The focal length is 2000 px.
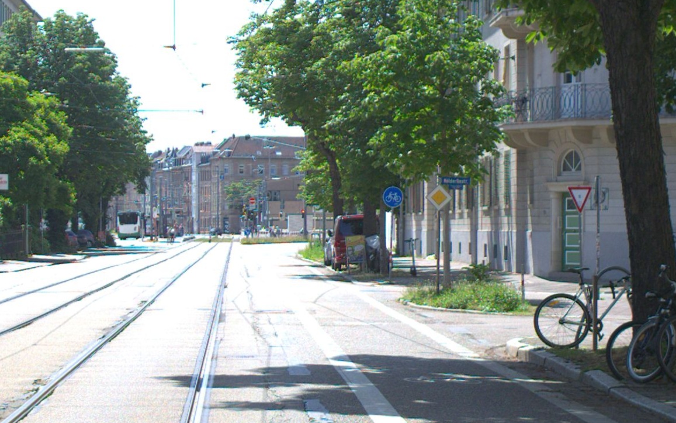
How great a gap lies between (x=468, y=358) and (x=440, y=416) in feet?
23.1

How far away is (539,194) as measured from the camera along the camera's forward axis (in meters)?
61.8

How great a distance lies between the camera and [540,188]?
61.8 meters

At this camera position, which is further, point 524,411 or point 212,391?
point 212,391

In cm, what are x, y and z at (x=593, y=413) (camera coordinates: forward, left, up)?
(1639, -208, -163)

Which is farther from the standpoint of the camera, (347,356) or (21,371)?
(347,356)

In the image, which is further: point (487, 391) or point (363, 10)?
point (363, 10)

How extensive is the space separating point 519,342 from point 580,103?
32.6m

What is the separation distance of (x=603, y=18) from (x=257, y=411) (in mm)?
11010

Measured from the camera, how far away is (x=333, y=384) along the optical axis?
18.3 meters

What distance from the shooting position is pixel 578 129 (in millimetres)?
58200

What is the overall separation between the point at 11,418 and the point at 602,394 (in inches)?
231

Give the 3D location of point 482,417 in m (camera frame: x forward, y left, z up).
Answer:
(15.64, -1.12, -1.59)

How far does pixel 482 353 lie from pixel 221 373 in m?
5.23

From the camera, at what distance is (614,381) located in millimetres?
19621

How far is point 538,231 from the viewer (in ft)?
203

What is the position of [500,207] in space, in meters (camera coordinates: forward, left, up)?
(70.48, -5.68, 0.13)

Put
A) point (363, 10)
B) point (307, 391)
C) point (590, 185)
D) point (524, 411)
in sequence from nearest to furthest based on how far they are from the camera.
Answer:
point (524, 411) → point (307, 391) → point (590, 185) → point (363, 10)

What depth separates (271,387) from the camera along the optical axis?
18.0 m

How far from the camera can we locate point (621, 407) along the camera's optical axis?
1700 cm

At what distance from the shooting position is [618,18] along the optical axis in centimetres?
2168

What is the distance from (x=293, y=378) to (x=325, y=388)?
1.05 metres

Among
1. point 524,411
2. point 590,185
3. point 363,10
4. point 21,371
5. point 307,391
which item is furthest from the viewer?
point 363,10
